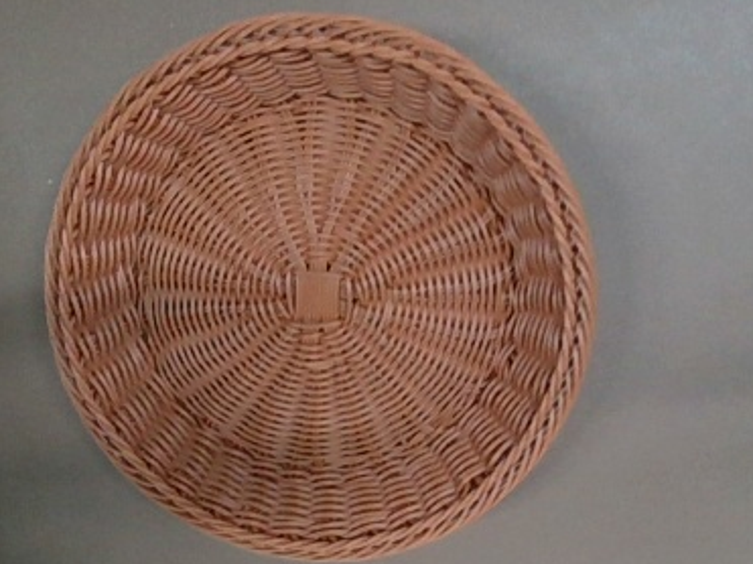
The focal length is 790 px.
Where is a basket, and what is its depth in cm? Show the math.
Location: (321, 260)
Endpoints: (47, 287), (593, 287)
Size in the image = 593 - 47 = 546 px
Physical size ≈ 28.9 cm
Distance from the camera = focal length × physical size / size in the image = 790 × 28.9 / 546 = 41.8 cm
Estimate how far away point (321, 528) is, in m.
0.463
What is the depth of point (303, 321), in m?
0.462
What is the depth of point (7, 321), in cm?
49.3
